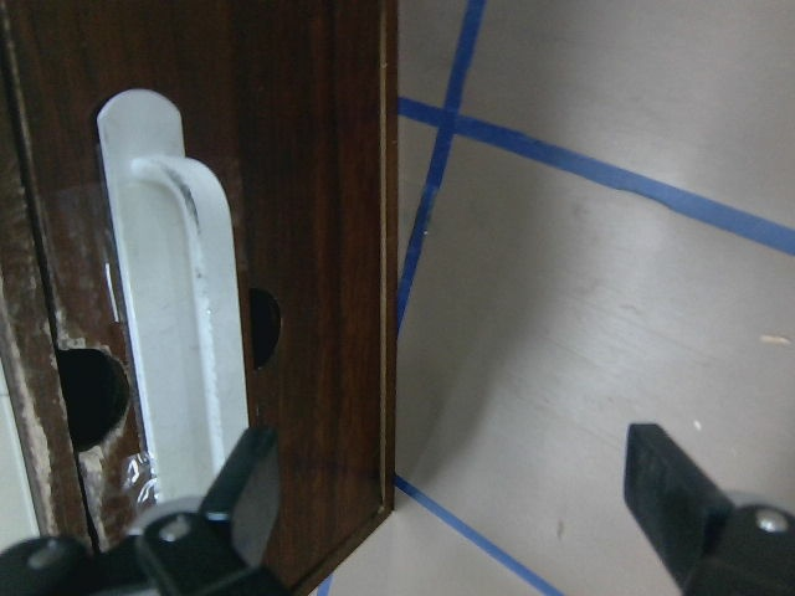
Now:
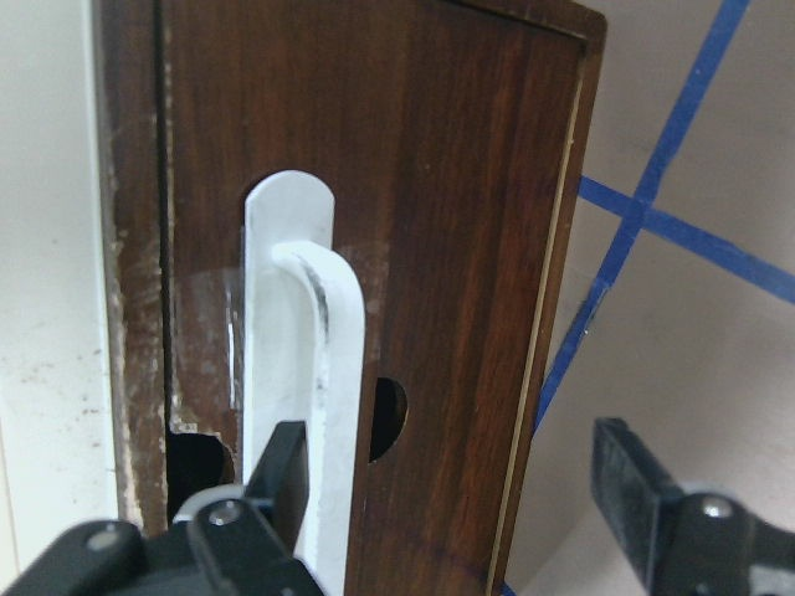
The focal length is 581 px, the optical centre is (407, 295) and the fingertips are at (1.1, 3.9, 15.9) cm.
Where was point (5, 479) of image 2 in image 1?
out of view
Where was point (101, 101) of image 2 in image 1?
out of view
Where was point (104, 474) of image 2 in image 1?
[1, 400]
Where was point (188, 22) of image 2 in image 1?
out of view
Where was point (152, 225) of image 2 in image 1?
[8, 145]
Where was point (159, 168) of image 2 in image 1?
[7, 89]
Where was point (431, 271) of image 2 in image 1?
[281, 186]
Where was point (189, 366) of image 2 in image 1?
[67, 282]
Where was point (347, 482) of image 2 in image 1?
[238, 368]
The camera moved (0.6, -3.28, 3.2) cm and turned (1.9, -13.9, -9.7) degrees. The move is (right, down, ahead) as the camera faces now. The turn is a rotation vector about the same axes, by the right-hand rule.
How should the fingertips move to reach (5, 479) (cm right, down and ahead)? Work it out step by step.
In image 1: out of view, so can't triangulate
Depth by eye ≈ 15.7 cm
Right of the camera = (x - centre x) · depth / focal length = (5 - 407) · 15.7 / 581 = -10.9 cm
Down from the camera = (y - centre y) · depth / focal length = (479 - 295) · 15.7 / 581 = 5.0 cm
Offset = (right, down, depth) - fingertips = (-10.9, 5.0, 15.7) - (1.1, 3.9, 15.9) = (-12.0, 1.1, -0.2) cm
Between the fingers? no
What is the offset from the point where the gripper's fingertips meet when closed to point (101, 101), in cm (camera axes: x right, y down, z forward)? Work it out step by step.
In image 1: out of view, so can't triangulate
Depth by eye ≈ 14.0 cm
Right of the camera = (x - centre x) · depth / focal length = (101 - 407) · 14.0 / 581 = -7.4 cm
Down from the camera = (y - centre y) · depth / focal length = (101 - 295) · 14.0 / 581 = -4.7 cm
Offset = (right, down, depth) - fingertips = (-7.4, -4.7, 14.0) - (1.1, 3.9, 15.9) = (-8.5, -8.6, -1.9) cm
Between the fingers? no
